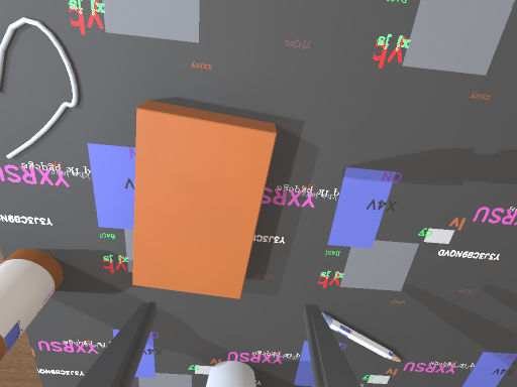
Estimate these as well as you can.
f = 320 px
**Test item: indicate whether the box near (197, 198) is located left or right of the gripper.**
left

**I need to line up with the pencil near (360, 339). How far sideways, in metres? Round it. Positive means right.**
+0.12

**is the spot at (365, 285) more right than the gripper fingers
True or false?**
True.

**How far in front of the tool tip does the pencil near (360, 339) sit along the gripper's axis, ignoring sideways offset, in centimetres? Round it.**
13

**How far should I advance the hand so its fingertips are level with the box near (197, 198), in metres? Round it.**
0.11

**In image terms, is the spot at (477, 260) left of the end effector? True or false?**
False.

